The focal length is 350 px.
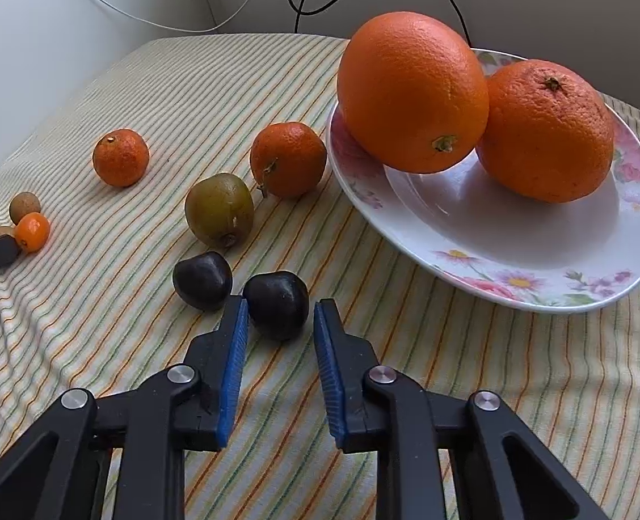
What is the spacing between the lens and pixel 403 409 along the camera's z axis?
71mm

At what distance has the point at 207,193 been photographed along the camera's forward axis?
0.477 ft

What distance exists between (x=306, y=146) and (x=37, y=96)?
371mm

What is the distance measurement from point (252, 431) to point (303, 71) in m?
0.25

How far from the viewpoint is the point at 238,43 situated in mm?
298

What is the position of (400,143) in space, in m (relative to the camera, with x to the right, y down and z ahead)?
(0.030, -0.041, 0.118)

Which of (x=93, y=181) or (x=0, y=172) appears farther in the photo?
(x=0, y=172)

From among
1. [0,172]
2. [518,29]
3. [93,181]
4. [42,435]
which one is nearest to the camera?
[42,435]

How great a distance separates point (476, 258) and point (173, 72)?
31.7cm

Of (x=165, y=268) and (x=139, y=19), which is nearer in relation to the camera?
(x=165, y=268)

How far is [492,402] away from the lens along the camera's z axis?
2.81 inches

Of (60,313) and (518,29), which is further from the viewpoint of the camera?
(518,29)

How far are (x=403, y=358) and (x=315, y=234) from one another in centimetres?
7.0

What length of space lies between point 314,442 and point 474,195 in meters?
0.13

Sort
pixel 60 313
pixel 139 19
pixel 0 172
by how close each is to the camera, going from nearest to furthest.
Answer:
pixel 60 313, pixel 0 172, pixel 139 19

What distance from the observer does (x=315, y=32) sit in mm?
398

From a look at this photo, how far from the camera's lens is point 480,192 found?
15.6 cm

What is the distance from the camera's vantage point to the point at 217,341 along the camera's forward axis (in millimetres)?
93

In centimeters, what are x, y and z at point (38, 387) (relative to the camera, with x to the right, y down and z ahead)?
(-13.4, 6.9, 12.2)

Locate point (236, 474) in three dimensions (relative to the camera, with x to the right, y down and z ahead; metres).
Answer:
(-0.026, 0.077, 0.103)

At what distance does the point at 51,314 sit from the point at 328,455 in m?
0.15

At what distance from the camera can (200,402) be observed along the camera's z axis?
0.237ft

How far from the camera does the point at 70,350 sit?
0.13 meters
